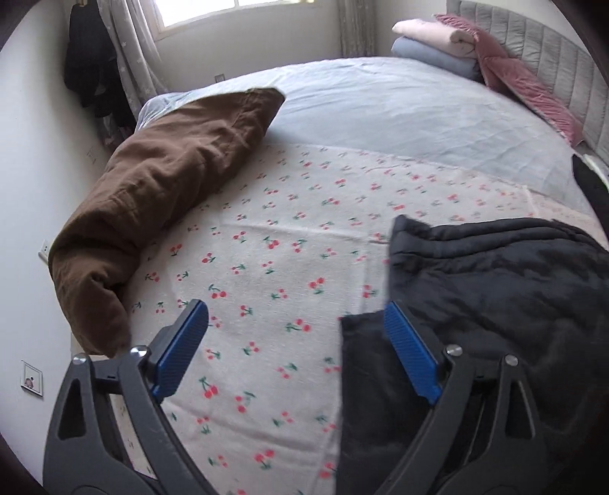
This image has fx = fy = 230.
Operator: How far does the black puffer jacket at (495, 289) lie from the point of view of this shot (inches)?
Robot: I'd estimate 5.4 inches.
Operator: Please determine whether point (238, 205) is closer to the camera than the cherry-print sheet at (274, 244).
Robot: No.
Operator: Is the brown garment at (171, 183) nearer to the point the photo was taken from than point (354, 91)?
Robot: Yes.
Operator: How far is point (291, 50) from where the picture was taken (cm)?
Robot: I'd say 146.3 centimetres.
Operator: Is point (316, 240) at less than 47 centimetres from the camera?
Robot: Yes.
